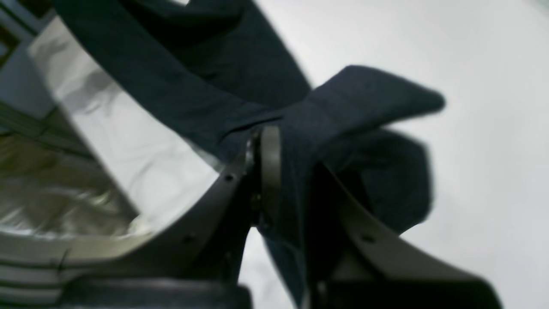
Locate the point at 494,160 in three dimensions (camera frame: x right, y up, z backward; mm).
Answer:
(277, -7, -294)

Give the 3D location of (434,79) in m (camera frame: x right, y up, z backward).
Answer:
(0.238, 0.113, -0.349)

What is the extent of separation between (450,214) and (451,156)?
0.077 metres

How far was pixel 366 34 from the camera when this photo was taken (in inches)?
15.94

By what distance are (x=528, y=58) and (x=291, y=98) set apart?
1.121 ft

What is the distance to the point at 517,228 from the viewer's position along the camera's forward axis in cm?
26.5

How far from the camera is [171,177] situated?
0.406m

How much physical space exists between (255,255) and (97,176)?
1.008 metres

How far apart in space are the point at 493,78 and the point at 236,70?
388 millimetres

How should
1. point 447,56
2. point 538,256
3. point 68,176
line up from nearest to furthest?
point 538,256
point 447,56
point 68,176

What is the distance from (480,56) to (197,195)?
1.582ft

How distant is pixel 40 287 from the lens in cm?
24.6

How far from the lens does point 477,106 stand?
321 mm

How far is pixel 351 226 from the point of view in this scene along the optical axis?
0.212 ft

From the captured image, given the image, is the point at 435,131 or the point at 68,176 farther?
the point at 68,176

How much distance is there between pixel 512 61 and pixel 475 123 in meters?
0.116

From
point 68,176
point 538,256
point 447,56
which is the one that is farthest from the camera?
point 68,176

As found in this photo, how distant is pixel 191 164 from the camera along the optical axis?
1.324 feet

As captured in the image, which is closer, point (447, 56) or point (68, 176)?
point (447, 56)

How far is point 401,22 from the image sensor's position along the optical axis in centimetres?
39.6

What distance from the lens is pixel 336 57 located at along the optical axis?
0.403 meters

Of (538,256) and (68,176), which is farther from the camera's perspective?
(68,176)

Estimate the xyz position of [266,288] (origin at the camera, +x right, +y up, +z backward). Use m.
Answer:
(-0.013, -0.177, -0.312)
